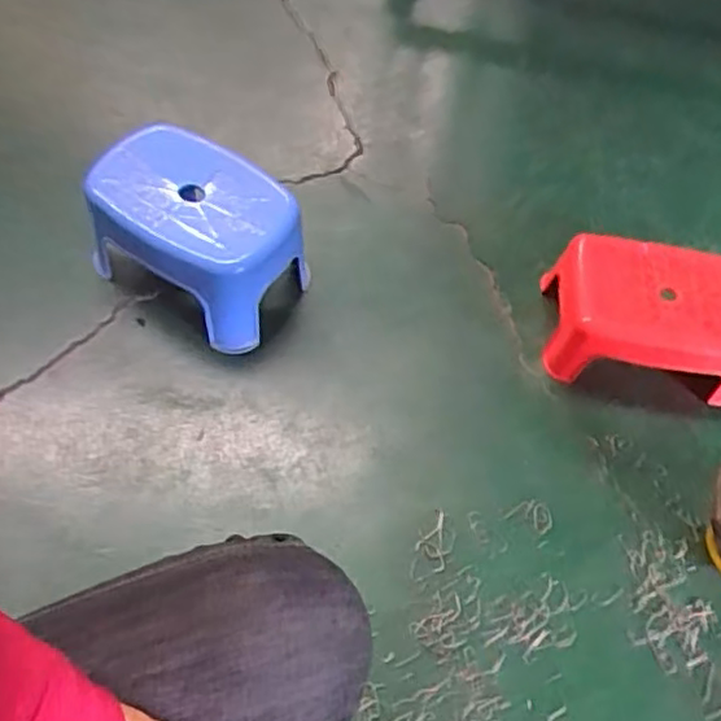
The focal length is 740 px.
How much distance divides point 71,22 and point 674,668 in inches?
50.76

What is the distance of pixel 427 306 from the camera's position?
101.4 centimetres

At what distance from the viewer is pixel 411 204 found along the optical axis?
106.5 cm

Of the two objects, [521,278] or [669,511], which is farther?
[521,278]

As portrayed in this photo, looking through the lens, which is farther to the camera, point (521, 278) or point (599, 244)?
point (521, 278)

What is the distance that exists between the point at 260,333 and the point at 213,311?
7.1 centimetres

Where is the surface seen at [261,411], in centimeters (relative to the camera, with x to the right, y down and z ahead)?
(-11.5, 6.0, 86.4)

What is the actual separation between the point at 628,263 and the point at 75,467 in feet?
2.274

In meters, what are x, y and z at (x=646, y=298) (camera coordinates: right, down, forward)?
(0.348, -0.075, 0.903)

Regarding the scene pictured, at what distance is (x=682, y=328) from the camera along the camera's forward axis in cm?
89.4

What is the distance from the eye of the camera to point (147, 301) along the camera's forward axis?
0.914m

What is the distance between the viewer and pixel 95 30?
4.023ft

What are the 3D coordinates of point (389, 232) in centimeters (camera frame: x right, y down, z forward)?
(4.1, -18.0, 104.8)

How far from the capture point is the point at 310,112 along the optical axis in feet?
3.746

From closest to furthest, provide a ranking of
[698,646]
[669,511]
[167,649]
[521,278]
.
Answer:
[167,649] < [698,646] < [669,511] < [521,278]

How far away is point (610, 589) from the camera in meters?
0.811

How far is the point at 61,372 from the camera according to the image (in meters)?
0.864

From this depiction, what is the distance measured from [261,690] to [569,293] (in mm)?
710

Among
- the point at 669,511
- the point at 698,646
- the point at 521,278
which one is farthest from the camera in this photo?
the point at 521,278

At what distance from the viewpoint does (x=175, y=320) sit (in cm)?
91.0

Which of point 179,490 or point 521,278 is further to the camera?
point 521,278

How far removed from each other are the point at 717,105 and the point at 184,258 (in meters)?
1.141

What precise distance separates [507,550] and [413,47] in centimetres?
85.8
